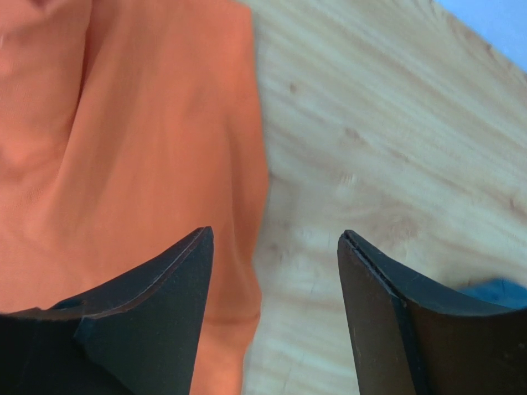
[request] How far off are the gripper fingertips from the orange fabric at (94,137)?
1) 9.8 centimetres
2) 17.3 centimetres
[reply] 1)
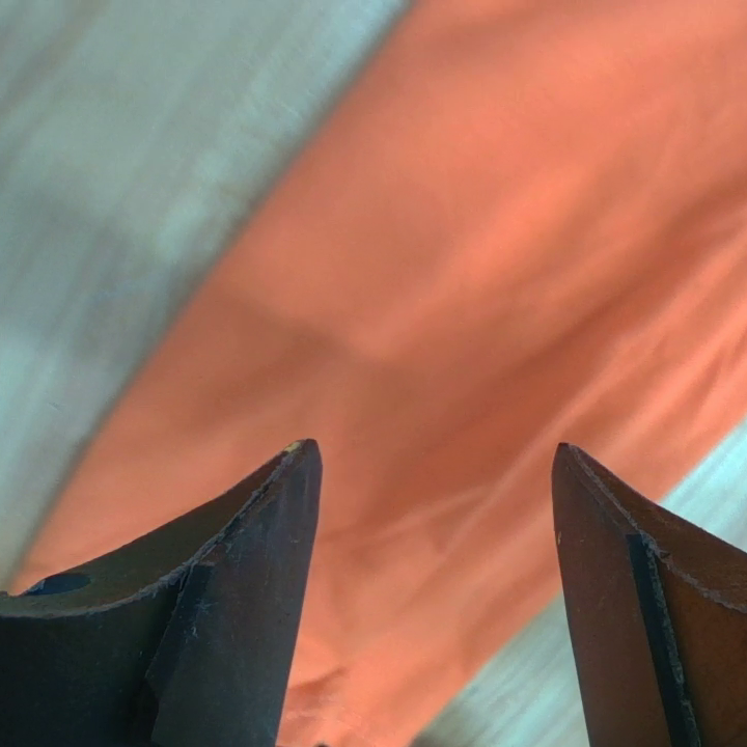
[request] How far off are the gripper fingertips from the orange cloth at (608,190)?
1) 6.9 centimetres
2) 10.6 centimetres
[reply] 2)
